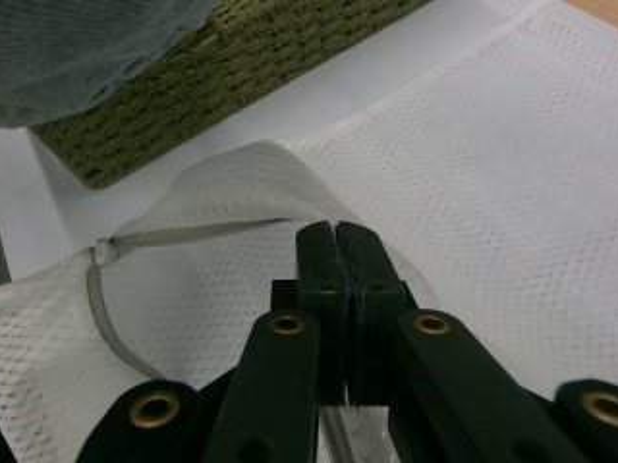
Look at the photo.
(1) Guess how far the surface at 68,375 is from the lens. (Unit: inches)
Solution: Somewhere near 9.7in.
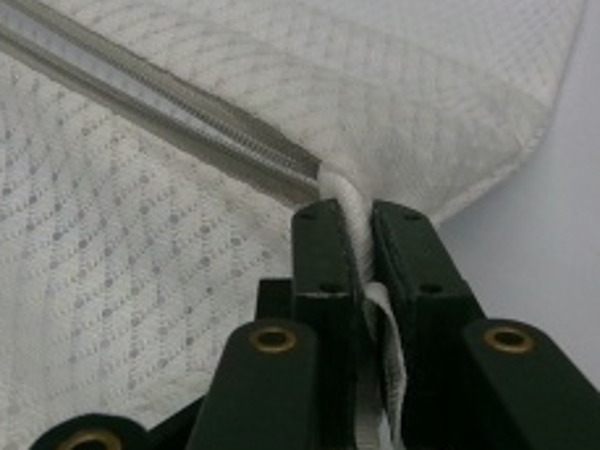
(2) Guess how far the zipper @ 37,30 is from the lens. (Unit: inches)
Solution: Somewhere near 7.9in.
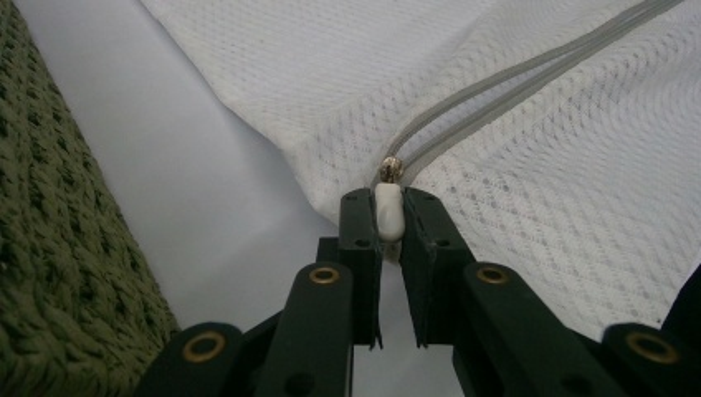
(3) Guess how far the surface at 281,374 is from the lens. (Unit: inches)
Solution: Somewhere near 1.9in.
